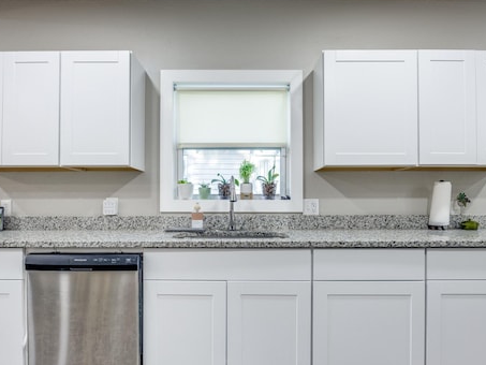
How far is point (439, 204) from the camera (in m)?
2.47
